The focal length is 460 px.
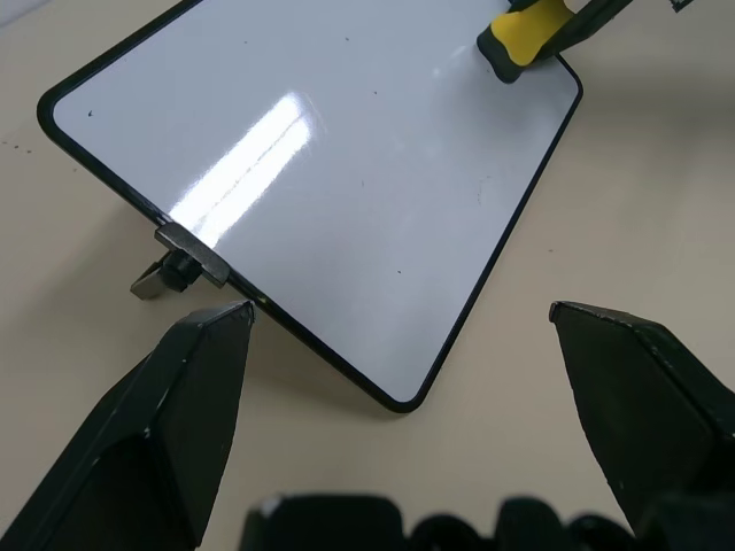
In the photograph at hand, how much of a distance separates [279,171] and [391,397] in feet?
0.317

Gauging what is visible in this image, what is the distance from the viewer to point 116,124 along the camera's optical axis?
0.149m

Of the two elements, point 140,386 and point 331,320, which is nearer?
point 140,386

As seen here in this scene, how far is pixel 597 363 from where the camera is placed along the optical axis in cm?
8.4

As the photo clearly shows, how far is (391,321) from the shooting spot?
7.15 inches

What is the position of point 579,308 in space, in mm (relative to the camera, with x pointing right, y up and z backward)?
(45, -6, -94)

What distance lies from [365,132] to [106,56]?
99mm

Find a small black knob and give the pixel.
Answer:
[172,269]

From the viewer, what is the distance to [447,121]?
0.220m

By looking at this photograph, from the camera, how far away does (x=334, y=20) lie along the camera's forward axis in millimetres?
199

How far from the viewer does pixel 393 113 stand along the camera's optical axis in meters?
0.204

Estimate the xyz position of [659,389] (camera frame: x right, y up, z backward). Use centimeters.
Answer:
(4.5, -1.7, -6.7)

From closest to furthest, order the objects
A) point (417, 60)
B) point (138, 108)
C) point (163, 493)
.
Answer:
point (163, 493) < point (138, 108) < point (417, 60)

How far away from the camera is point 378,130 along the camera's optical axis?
0.650ft

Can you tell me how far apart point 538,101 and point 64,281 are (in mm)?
269

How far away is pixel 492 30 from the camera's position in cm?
23.9

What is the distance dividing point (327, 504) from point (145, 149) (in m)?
0.139

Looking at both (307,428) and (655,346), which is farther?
(307,428)
